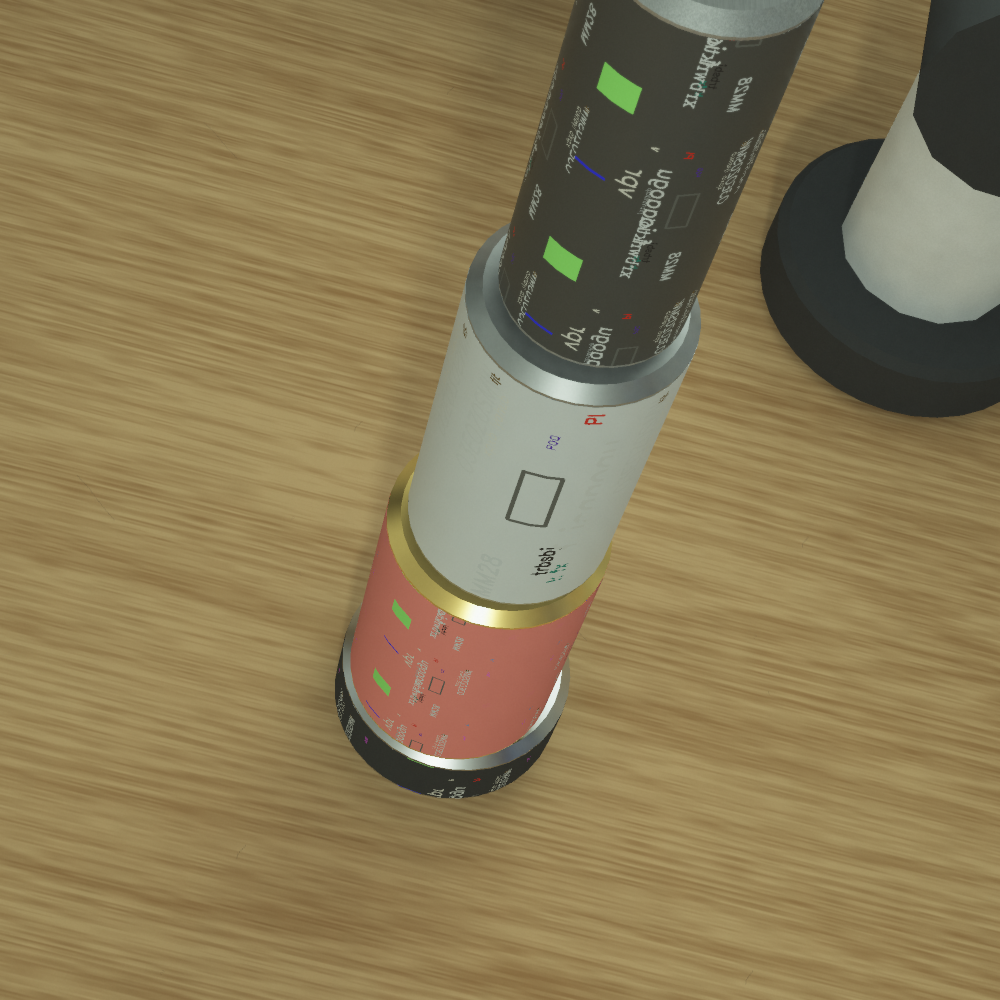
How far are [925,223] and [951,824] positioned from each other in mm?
240

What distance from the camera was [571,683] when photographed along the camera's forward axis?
81.4 cm

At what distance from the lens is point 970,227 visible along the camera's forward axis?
840 mm

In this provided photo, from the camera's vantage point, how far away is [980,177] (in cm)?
79.3

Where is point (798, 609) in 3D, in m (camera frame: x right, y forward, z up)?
(0.121, 0.849, -0.044)

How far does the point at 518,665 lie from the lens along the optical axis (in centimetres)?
68.5

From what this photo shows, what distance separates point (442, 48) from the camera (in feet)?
3.186

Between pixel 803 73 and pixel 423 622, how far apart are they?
1.458 ft

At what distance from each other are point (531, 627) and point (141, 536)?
21.4cm

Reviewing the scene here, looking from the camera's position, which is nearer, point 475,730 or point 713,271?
point 475,730

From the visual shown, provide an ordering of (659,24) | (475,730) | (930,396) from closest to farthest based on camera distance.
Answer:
(659,24) < (475,730) < (930,396)

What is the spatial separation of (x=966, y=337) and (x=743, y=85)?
45.1 cm

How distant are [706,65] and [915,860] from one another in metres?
0.430

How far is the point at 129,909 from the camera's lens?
0.737 meters

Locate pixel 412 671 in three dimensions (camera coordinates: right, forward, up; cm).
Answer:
(-2.9, 70.0, -5.7)

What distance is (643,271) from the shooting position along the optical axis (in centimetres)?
52.0

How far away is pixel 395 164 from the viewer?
93.1 centimetres

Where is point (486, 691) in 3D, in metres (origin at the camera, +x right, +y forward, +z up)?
(-0.004, 0.698, -0.064)

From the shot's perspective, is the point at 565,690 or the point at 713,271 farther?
the point at 713,271

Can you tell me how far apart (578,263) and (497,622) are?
6.63 inches

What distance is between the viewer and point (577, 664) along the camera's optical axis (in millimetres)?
818

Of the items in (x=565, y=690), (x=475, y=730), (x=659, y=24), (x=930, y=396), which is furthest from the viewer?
(x=930, y=396)
